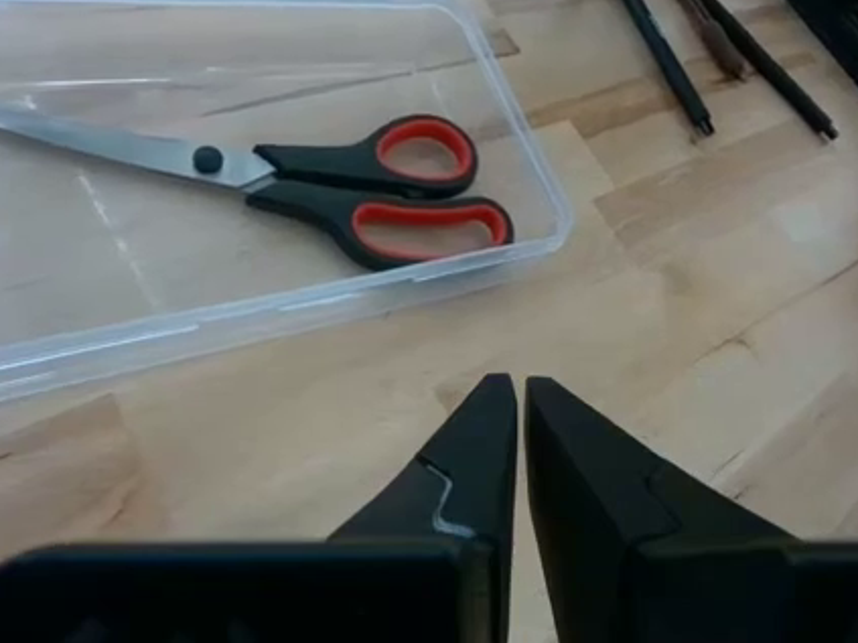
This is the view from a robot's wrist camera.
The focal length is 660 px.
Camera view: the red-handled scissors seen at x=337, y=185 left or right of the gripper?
left
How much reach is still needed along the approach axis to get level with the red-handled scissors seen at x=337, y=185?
16.1 centimetres
